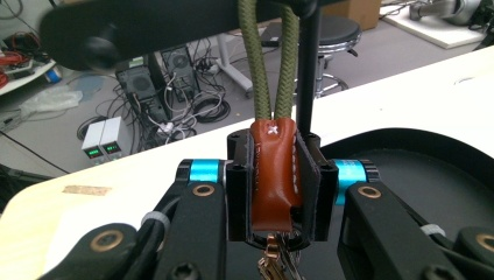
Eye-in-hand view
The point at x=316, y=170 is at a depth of 7.4 cm.
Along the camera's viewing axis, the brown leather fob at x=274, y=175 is 8.5 cm out.
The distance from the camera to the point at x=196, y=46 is 222.4 cm.
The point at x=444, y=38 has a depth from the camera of 183.1 cm.
